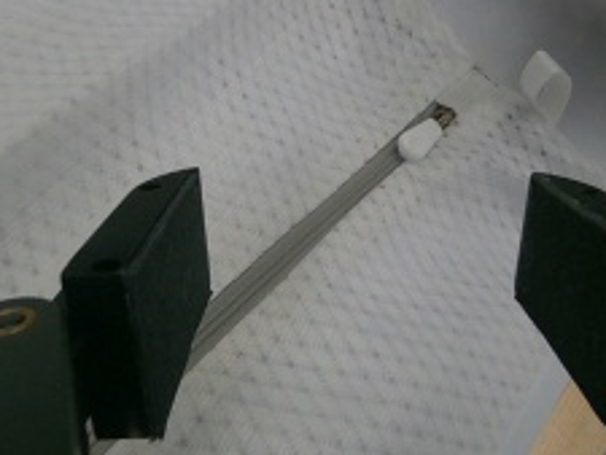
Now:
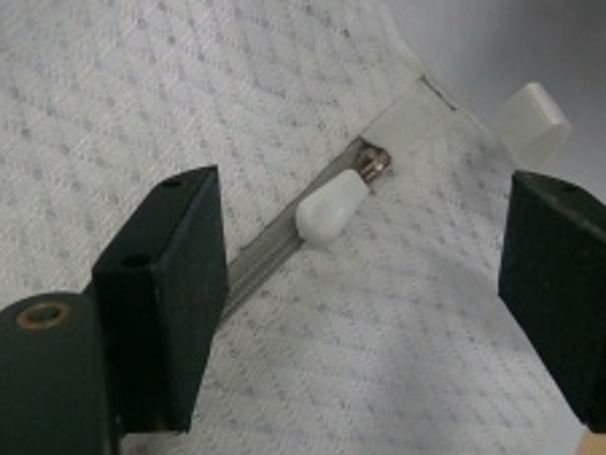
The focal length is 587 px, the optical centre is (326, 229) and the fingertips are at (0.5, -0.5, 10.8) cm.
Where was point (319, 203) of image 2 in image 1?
[411, 137]
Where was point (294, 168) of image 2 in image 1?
[395, 118]
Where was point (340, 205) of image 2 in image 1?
[426, 139]
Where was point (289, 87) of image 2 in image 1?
[388, 73]
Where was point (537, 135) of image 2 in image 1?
[543, 84]
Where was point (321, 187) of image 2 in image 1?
[413, 128]
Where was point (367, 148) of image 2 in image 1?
[440, 108]
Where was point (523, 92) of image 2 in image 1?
[534, 57]
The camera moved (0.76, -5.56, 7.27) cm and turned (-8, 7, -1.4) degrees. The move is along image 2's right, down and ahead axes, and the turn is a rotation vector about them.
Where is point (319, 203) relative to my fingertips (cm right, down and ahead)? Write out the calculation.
In image 1: (411, 137)
Lens distortion: small
With the camera's turn undone = (411, 137) rotated by (8, -7, 1.4) degrees = (343, 53)
Parallax in y = 53 - 203 = -150 px
Pixels from centre = 53 - 229 = -176 px
Depth = (focal length × move down - pixels from centre × move ahead) / parallax = (587 × (-5.56) - (-176) × 7.27) / (-150) = (-3263.72 - (-1279.52)) / (-150) = -1984.2 / (-150) = 13.2 cm
Right of the camera = (x - centre x) × depth / focal length = (319 - 326) × 13.2 / 587 = -0.2 cm
Down from the camera = (y - centre y) × depth / focal length = (203 - 229) × 13.2 / 587 = -0.6 cm
Offset = (right, down, depth) - fingertips = (-0.2, -0.6, 13.2) - (0.5, -0.5, 10.8) = (-0.7, -0.1, 2.4) cm
Between the fingers? no
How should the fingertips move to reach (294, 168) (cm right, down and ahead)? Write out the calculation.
In image 1: (395, 118)
Lens distortion: small
With the camera's turn undone = (395, 118) rotated by (8, -7, 1.4) degrees = (328, 32)
Parallax in y = 32 - 168 = -136 px
Pixels from centre = 32 - 229 = -197 px
Depth = (focal length × move down - pixels from centre × move ahead) / parallax = (587 × (-5.56) - (-197) × 7.27) / (-136) = (-3263.72 - (-1432.19)) / (-136) = -1831.53 / (-136) = 13.5 cm
Right of the camera = (x - centre x) × depth / focal length = (294 - 326) × 13.5 / 587 = -0.7 cm
Down from the camera = (y - centre y) × depth / focal length = (168 - 229) × 13.5 / 587 = -1.4 cm
Offset = (right, down, depth) - fingertips = (-0.7, -1.4, 13.5) - (0.5, -0.5, 10.8) = (-1.2, -0.9, 2.7) cm
Between the fingers? no
